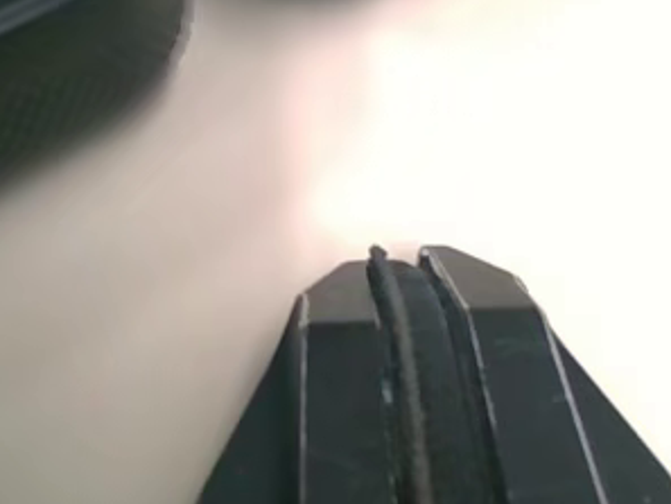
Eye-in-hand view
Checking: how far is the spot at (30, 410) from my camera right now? Depth: 9.2 cm.
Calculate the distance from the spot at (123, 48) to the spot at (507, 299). About 4.6 cm.
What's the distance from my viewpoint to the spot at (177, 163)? About 10.6 cm.
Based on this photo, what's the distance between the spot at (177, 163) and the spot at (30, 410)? Looks like 3.2 cm.
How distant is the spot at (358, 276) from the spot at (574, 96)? It comes to 4.6 cm.
